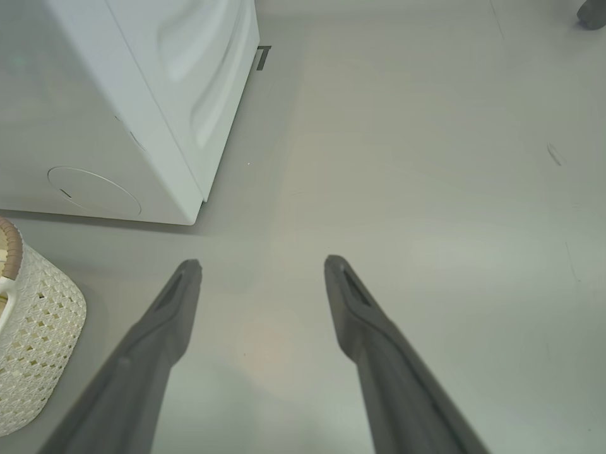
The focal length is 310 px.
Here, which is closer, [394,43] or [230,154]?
[230,154]

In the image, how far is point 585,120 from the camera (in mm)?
491

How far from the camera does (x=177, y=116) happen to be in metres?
0.33

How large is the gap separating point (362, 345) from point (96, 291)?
1.367 ft

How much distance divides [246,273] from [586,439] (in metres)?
0.37

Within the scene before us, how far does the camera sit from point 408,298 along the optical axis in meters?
0.37

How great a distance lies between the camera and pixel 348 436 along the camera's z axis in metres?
0.30

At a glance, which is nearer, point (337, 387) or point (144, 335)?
point (144, 335)

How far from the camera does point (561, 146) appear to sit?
0.47 m

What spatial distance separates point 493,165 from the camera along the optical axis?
0.46m

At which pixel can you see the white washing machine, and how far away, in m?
[163,94], 0.295 m

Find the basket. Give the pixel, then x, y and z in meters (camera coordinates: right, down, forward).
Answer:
(43,327), at (-0.257, 0.101, 0.279)

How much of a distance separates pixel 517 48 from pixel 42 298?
2.631ft

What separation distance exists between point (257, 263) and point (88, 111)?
0.24 m

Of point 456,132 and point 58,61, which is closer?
point 58,61

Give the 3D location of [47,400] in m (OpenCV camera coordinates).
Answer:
(-0.285, 0.196, 0.312)

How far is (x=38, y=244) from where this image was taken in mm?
421

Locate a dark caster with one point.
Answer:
(598, 12)

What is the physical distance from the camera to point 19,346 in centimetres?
25.3

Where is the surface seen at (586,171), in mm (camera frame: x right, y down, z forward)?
(372, -73, 446)
